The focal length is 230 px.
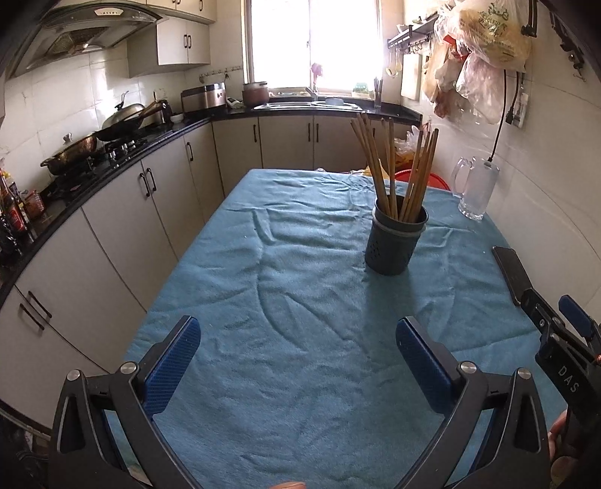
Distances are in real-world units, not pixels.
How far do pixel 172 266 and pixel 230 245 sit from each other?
1021mm

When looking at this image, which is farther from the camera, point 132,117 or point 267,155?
point 267,155

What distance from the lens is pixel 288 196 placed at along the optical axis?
20.36 inches

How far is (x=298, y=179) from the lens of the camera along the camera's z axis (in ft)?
1.913

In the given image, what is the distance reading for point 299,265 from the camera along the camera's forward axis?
356mm

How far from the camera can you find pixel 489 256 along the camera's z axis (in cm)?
36.6

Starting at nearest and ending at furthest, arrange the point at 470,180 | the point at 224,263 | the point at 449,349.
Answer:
the point at 449,349, the point at 224,263, the point at 470,180

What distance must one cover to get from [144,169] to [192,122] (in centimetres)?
56.4

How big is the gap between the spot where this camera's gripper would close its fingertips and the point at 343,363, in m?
0.152

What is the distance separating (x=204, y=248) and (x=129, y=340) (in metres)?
0.882

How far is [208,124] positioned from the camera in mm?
1343

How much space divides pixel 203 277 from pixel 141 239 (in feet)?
2.766

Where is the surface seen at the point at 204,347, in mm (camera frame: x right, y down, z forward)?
(-115, 118, 249)

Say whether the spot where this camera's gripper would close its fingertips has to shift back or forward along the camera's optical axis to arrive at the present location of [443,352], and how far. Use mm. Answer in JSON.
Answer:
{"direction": "back", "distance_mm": 56}

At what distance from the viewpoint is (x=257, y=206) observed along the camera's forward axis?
1.592 feet

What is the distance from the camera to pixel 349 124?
50.81 inches

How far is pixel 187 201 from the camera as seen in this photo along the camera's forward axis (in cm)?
128.6

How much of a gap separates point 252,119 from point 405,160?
1008 mm

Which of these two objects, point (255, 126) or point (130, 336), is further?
point (255, 126)

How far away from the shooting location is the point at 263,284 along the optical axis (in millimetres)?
326

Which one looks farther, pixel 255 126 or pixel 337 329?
pixel 255 126

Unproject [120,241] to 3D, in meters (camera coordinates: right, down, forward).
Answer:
(-0.767, -0.040, 0.774)

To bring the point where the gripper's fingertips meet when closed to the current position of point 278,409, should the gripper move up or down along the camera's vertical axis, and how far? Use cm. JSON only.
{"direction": "down", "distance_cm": 13.0}

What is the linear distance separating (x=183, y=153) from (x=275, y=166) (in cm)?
66.3

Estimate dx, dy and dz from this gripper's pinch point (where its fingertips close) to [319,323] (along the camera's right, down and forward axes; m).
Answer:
(0.027, 0.057, 0.150)

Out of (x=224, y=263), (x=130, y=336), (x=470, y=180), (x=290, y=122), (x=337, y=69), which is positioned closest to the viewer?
(x=224, y=263)

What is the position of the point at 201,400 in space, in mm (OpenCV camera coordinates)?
(-107, 164, 198)
